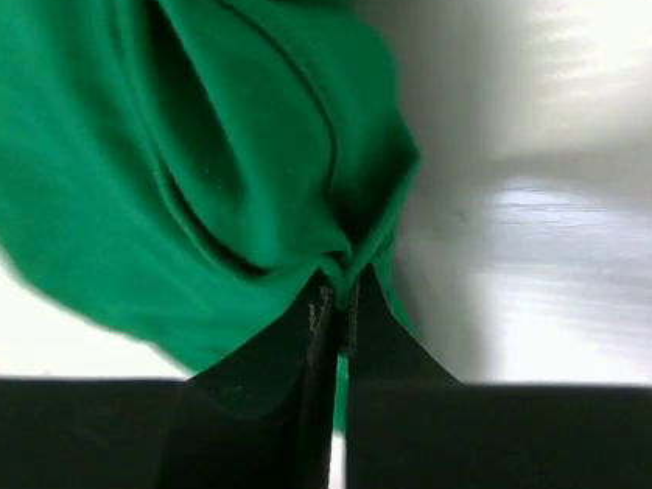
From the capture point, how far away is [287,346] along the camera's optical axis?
0.312ft

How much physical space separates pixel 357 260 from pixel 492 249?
0.04 m

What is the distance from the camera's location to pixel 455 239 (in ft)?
0.56

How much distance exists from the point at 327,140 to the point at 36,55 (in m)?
0.10

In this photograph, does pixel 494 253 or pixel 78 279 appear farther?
pixel 78 279

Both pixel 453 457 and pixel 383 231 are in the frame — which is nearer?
pixel 453 457

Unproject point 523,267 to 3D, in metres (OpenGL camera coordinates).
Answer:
(0.053, -0.006, -0.162)

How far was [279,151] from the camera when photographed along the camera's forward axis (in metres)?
0.13

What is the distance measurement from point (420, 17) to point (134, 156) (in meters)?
0.09

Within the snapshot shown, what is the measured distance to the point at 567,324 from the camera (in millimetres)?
164

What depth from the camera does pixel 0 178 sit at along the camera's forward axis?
0.23 meters

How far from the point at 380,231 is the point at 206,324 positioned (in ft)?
0.33

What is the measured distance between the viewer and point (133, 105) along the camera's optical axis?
165 mm

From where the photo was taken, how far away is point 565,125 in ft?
0.44

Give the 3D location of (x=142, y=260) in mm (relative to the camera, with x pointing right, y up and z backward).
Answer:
(-62, -5, -215)

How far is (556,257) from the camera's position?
0.15 metres

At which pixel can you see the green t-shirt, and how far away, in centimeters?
(92, 61), 16.7 centimeters

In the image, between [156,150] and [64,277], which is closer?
[156,150]
